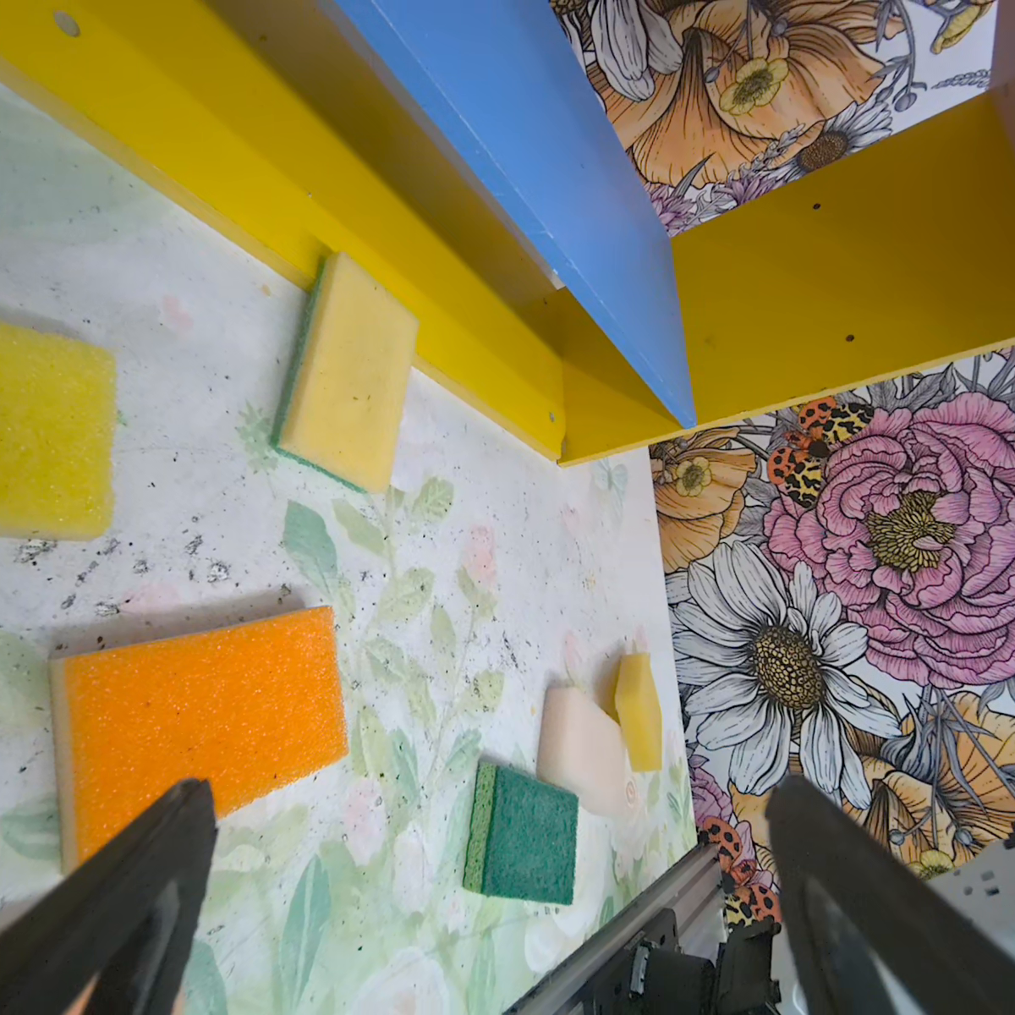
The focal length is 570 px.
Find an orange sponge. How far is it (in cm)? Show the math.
Location: (219, 706)
Opposite edges: (57, 765), (344, 708)
Size in the image = √((344 - 57)² + (765 - 708)²) = 293 px
Physical size ≈ 11.5 cm
Distance from the camera = focal length · physical size / size in the image = 570 · 11.5 / 293 = 22.4 cm
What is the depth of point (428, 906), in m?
0.33
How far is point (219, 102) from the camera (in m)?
0.30
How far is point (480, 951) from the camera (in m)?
0.36
